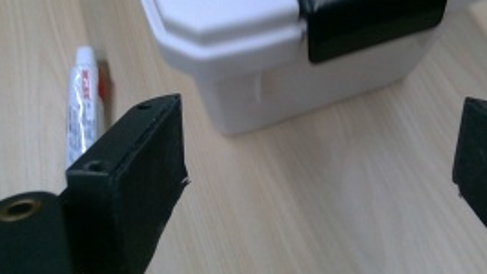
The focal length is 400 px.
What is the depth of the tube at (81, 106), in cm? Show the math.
Actual size ≈ 2.1 cm
Edges: (69, 106), (103, 107)
Size in pixels = sqrt((103 - 69)^2 + (107 - 106)^2) = 34 px
Distance = focal length * actual size / size in pixels = 400 * 2.1 / 34 = 24.7 cm
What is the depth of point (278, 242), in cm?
25.2
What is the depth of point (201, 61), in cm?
15.1
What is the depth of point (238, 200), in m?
0.262
